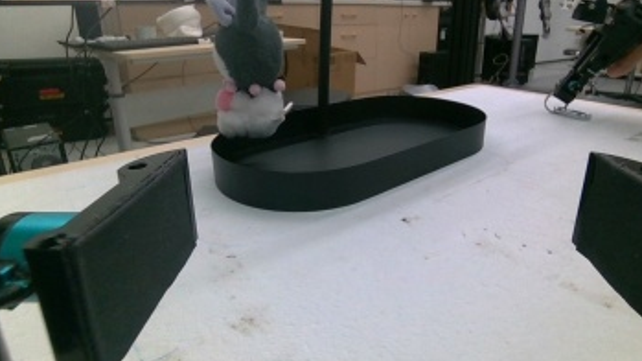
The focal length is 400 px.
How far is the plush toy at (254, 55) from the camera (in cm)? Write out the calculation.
Actual span ≈ 5.5 cm
Edges: (213, 59), (281, 53)
Span in pixels = sqrt((281 - 213)^2 + (59 - 53)^2) = 68 px
Distance from the camera = focal length * actual span / span in pixels = 400 * 5.5 / 68 = 32.4 cm
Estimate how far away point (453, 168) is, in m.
0.35
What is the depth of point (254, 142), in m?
0.38
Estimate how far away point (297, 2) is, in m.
2.65
